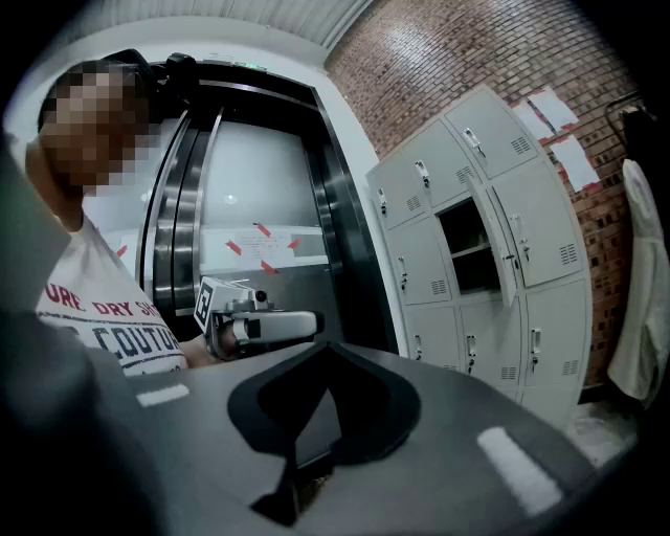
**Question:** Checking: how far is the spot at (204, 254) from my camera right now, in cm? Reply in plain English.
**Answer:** The range from the camera to the spot at (204, 254) is 59.3cm.

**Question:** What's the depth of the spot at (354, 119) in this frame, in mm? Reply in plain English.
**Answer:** Relative to the camera, the spot at (354, 119) sits at a depth of 1433mm.

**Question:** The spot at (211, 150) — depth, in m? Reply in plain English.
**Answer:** The distance between the lens and the spot at (211, 150) is 0.694m.

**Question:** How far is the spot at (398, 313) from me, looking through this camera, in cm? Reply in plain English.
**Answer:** The distance from the camera to the spot at (398, 313) is 87.3cm.

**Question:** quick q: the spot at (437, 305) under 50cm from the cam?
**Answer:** Nope

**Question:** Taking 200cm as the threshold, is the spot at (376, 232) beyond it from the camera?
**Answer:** Nope

